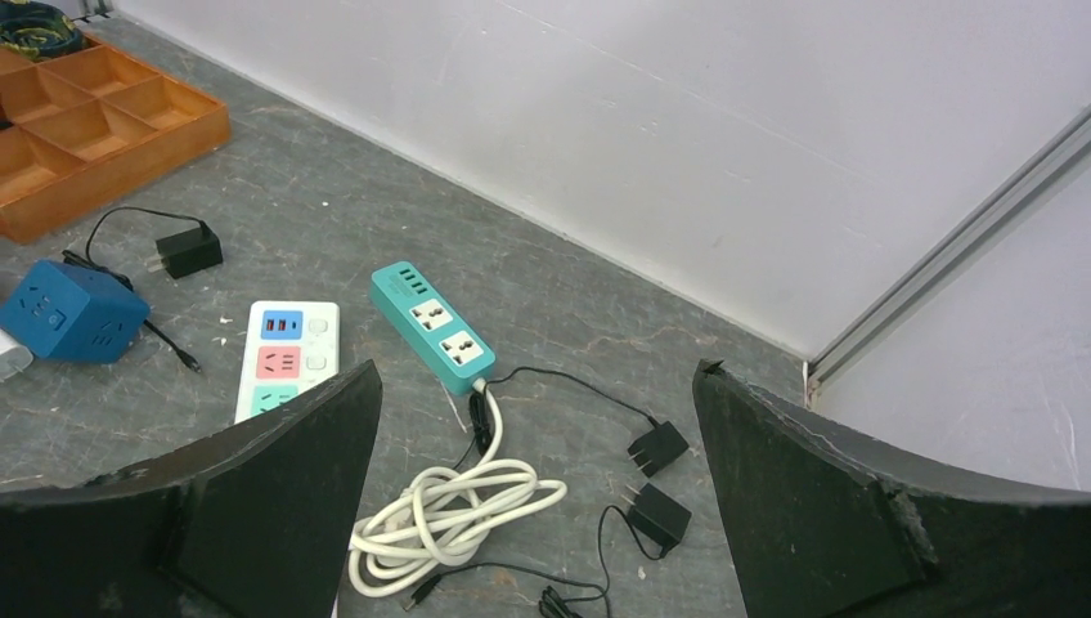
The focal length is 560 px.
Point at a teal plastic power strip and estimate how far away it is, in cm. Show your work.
Position in the image: (452, 348)
Edges: (410, 343), (450, 307)
Apparent span = sqrt((450 - 410)^2 + (343 - 307)^2) = 54 px
True span ≈ 5.5 cm
Depth = focal length * true span / apparent span = 560 * 5.5 / 54 = 57.0 cm
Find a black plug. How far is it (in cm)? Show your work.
Position in the image: (191, 254)
Edges: (177, 234), (191, 273)
Apparent span = sqrt((191 - 177)^2 + (273 - 234)^2) = 41 px
True span ≈ 3.9 cm
Depth = focal length * true span / apparent span = 560 * 3.9 / 41 = 53.3 cm
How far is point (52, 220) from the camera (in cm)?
53.5
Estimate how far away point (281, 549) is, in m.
0.093
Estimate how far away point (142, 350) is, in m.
0.486
